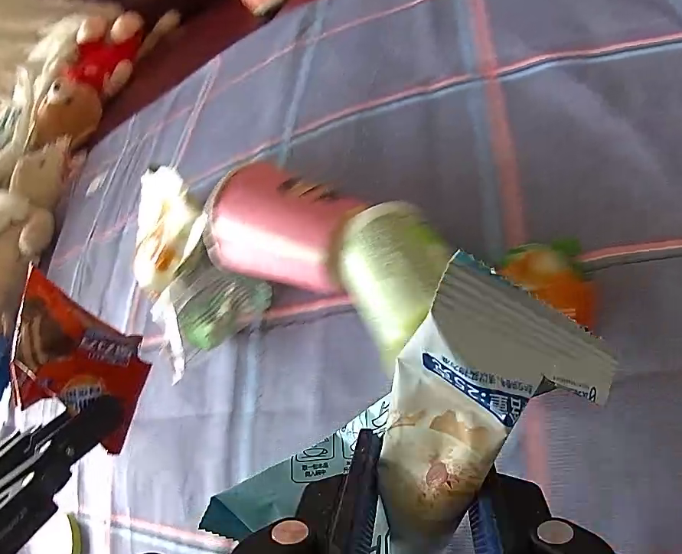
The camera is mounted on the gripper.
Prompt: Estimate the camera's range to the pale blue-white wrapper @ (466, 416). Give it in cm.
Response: 9.3

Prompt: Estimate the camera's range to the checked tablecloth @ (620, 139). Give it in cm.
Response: 22.7

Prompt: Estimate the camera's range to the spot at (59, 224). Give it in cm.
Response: 67.8

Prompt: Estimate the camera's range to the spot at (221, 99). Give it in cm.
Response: 50.9

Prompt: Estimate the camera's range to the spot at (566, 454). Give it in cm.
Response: 17.8

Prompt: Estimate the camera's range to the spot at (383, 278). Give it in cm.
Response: 21.1

